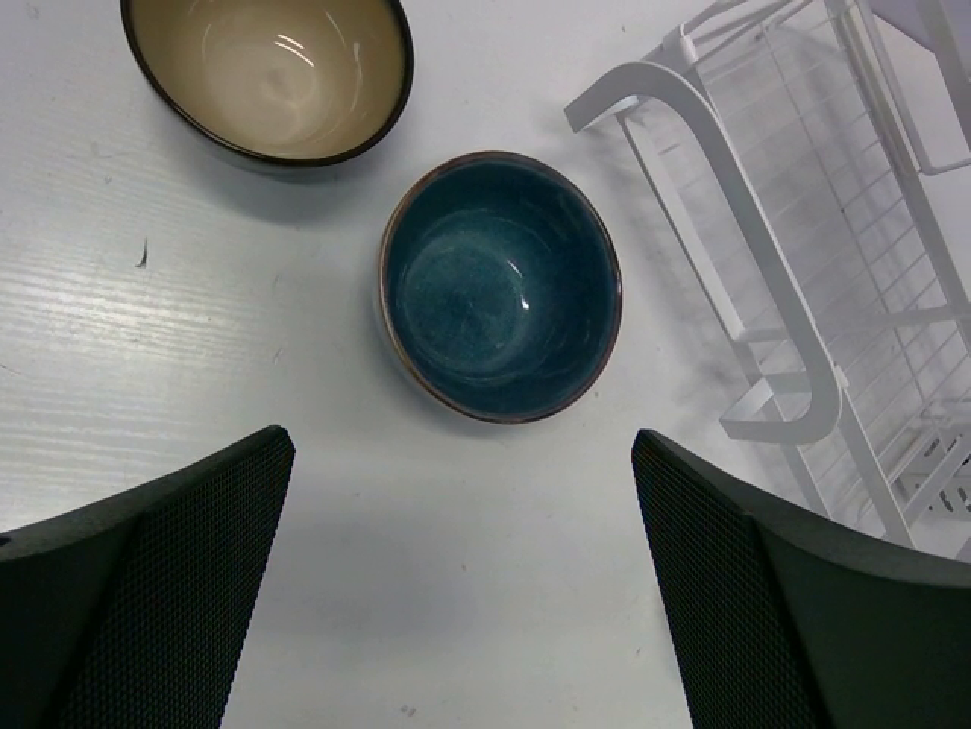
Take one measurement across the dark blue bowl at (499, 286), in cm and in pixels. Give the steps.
Real span ≈ 13.9 cm
Opposite edges: (499, 152), (499, 422)
Span in the image = 422 − 152 = 270 px
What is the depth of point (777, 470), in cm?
47.5
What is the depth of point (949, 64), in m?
0.43
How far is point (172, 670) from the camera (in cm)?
9.5
